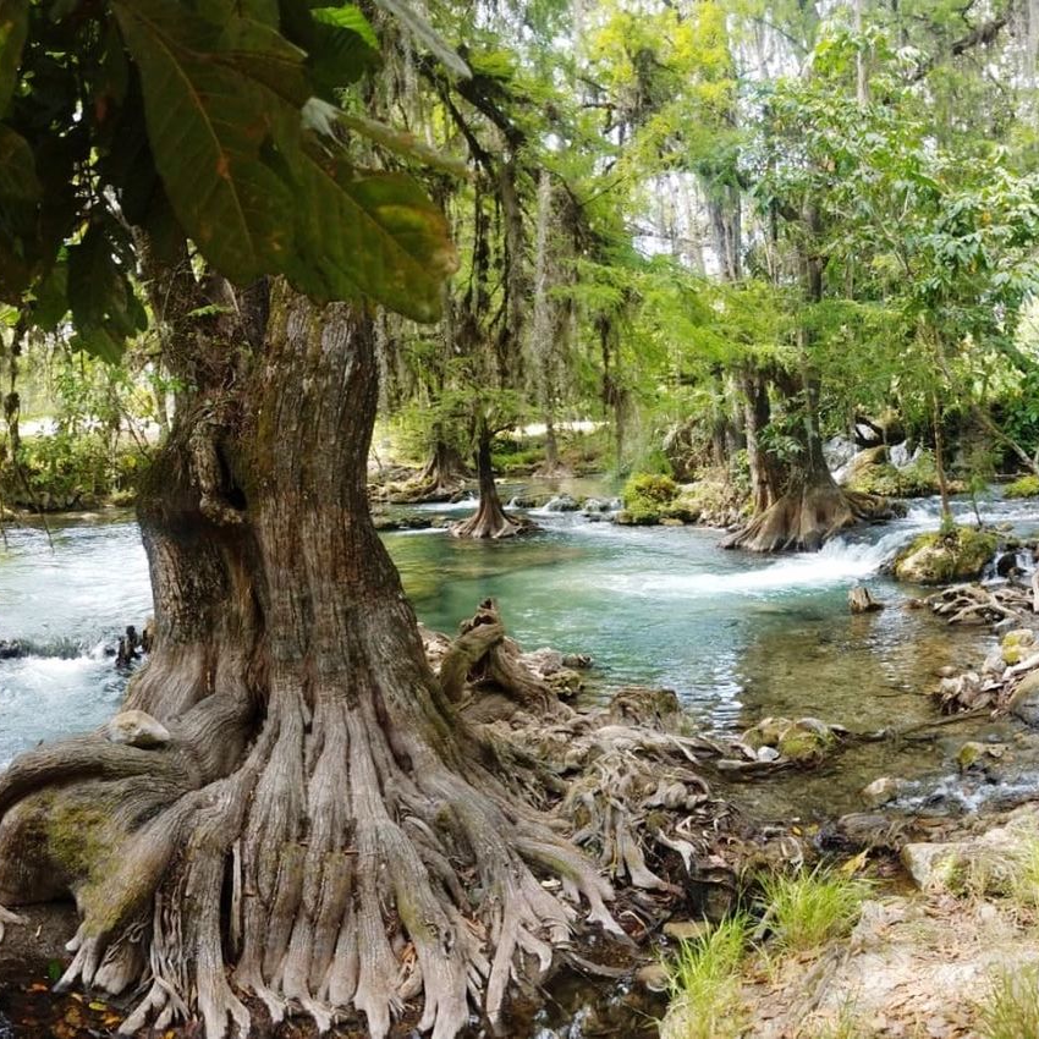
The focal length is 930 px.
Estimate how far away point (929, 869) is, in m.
4.773
